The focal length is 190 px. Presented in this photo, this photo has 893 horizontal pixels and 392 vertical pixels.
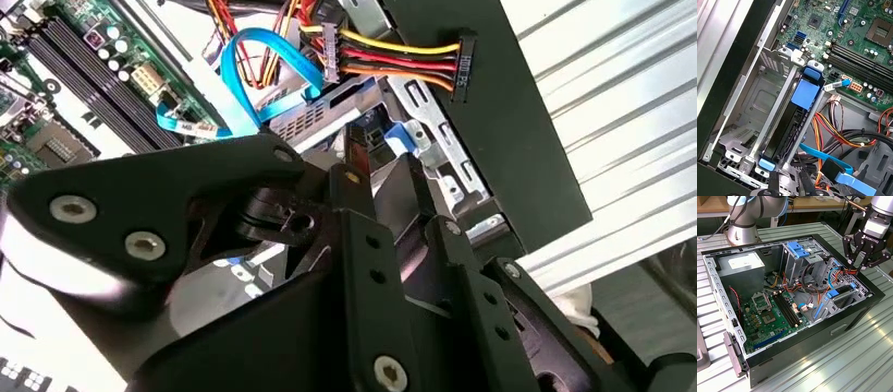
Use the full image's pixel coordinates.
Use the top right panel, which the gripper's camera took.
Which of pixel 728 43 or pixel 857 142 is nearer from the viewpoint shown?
pixel 857 142

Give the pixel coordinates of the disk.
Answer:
[787, 130]

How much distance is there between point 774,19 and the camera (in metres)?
0.192

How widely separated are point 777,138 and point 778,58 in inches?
3.57

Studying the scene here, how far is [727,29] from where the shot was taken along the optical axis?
1.175ft

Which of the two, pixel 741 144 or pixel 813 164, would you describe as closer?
pixel 741 144

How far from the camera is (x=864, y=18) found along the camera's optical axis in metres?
0.350

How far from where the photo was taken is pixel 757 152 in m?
0.205

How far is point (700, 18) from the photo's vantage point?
35.5 cm

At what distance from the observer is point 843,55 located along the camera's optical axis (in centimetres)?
34.0

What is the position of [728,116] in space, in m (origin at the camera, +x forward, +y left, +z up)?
(0.188, 0.067, -0.018)

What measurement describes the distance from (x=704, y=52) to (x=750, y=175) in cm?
26.1

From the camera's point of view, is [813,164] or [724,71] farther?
[813,164]

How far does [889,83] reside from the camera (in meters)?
0.344

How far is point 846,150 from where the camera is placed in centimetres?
35.7

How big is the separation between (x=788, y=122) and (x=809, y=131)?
0.524 feet

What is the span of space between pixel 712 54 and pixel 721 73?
20.2 centimetres

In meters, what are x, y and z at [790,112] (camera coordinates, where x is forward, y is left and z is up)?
(0.206, 0.005, -0.016)
